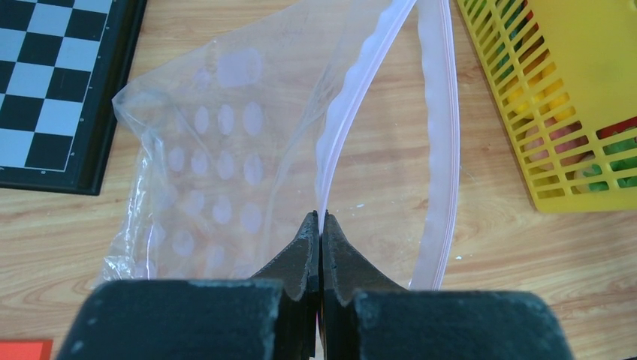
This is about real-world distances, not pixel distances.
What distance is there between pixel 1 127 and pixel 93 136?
0.078 m

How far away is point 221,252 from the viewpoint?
0.334 meters

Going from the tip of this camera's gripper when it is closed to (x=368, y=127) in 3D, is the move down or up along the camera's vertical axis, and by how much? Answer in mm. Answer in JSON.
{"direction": "up", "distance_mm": 84}

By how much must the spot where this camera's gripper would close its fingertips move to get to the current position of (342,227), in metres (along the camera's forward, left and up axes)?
(0.209, -0.021, -0.032)

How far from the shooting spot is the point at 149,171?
34.7cm

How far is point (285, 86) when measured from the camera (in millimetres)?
384

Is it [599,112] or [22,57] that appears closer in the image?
[599,112]

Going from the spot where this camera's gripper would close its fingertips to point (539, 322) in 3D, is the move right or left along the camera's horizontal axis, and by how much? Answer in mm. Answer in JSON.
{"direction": "right", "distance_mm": 23}

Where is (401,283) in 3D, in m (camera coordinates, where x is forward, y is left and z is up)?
(0.351, -0.084, -0.109)

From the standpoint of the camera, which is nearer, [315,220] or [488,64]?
[315,220]

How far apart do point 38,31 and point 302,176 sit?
311mm

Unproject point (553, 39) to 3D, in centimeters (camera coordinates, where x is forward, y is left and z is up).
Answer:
(30.5, -21.8, 13.7)

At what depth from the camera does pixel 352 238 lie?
1.170 feet

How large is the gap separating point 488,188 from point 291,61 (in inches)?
11.20

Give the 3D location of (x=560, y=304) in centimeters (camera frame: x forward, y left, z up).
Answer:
(36.5, -26.8, -13.9)

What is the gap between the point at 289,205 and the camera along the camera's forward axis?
353 mm

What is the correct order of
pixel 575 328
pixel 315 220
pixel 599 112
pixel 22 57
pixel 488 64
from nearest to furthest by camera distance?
pixel 315 220 < pixel 599 112 < pixel 22 57 < pixel 575 328 < pixel 488 64

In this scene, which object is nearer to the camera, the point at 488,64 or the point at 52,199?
the point at 52,199

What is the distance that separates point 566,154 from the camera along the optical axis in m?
0.319

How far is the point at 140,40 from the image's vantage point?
38.4cm

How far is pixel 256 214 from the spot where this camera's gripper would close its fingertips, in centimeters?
21.0

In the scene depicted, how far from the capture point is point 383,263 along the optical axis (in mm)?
354

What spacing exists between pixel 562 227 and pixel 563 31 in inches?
8.89

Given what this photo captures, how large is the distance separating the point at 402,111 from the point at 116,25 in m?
0.335

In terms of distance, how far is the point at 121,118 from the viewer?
35.3 centimetres

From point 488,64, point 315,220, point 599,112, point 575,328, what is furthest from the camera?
point 488,64

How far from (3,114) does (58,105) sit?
47 millimetres
